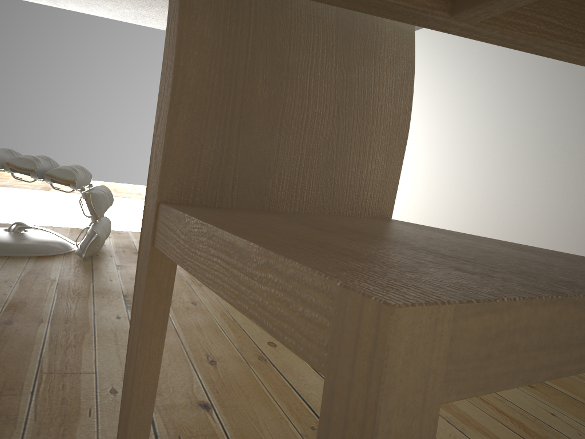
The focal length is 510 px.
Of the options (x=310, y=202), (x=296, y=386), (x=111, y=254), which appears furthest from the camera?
(x=111, y=254)

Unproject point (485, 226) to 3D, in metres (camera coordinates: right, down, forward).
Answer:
(1.90, 0.22, 4.99)

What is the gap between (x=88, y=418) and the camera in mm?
923

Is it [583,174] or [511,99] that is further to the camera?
[511,99]

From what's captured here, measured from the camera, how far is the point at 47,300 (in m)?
1.58

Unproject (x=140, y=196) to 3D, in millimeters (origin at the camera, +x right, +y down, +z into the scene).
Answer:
(-1776, -93, 5906)

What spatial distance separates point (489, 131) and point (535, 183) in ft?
2.64

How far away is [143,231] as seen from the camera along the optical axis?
1.93 ft

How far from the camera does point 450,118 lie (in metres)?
5.63

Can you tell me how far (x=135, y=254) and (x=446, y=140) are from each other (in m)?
4.15

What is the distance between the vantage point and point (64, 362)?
115cm

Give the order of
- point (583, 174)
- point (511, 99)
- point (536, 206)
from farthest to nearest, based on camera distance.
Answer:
point (511, 99), point (536, 206), point (583, 174)

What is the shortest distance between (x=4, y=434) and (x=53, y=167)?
1842 millimetres

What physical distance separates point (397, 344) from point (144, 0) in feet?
23.3

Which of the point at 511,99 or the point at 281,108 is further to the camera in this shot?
the point at 511,99

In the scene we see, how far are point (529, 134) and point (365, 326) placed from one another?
16.1 ft

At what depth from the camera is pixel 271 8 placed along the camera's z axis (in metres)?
0.60

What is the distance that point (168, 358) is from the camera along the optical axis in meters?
1.24

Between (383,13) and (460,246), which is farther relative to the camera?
(460,246)

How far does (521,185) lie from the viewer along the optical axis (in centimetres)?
462

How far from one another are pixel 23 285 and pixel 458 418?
4.67ft

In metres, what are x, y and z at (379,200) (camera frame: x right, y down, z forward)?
(0.12, -0.01, 0.73)

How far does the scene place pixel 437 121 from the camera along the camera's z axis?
19.1ft
